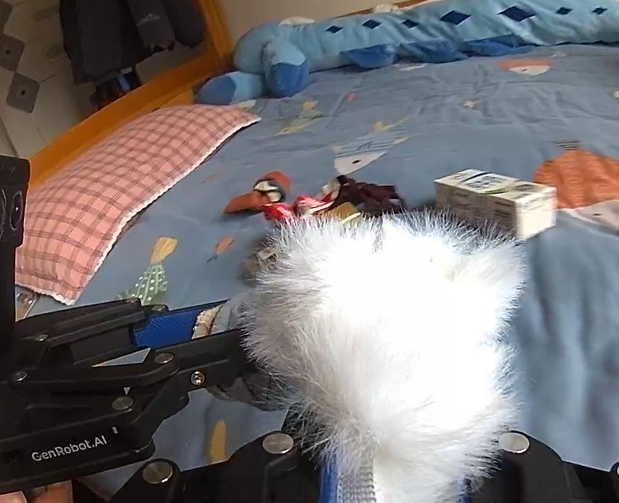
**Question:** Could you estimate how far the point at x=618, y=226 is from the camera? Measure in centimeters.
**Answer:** roughly 27.6 cm

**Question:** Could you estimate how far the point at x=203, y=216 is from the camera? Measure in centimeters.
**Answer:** roughly 58.4 cm

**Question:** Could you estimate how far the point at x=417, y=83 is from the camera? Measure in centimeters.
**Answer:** roughly 85.2 cm

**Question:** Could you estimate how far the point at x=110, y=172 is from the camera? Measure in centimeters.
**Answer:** roughly 68.0 cm

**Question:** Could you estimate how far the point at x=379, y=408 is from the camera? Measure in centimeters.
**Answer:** roughly 7.4 cm

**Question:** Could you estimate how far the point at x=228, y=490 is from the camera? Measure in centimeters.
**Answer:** roughly 6.5 cm

